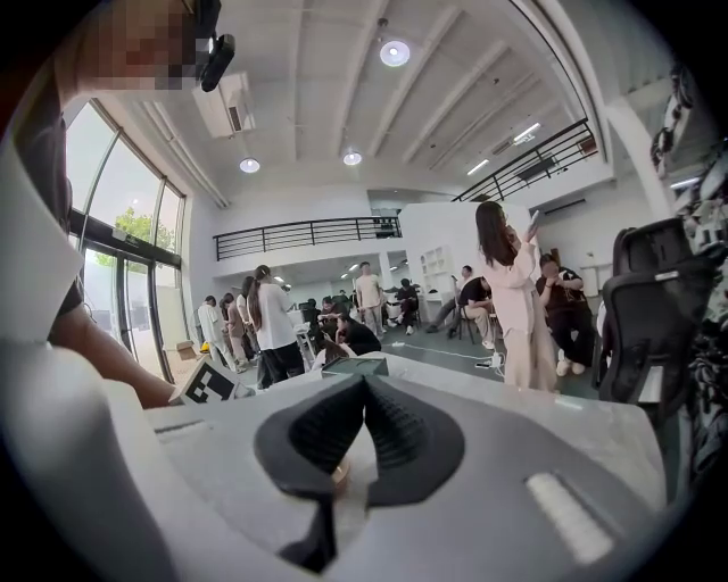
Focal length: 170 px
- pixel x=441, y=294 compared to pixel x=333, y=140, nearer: pixel x=441, y=294
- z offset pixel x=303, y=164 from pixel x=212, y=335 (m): 2.81
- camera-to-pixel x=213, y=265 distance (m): 4.54
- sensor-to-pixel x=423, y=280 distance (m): 5.08
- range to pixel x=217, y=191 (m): 4.07
